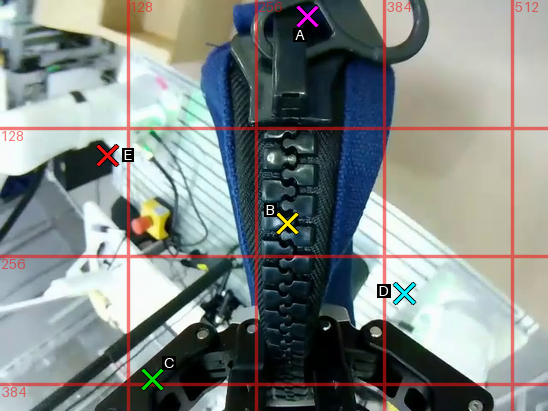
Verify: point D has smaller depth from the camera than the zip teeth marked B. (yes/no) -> No
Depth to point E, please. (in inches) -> 76.0 inches
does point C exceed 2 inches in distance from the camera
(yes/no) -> Yes
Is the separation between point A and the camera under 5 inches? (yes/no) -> Yes
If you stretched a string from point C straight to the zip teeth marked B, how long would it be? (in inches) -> 2.4 inches
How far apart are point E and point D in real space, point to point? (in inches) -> 81.2 inches
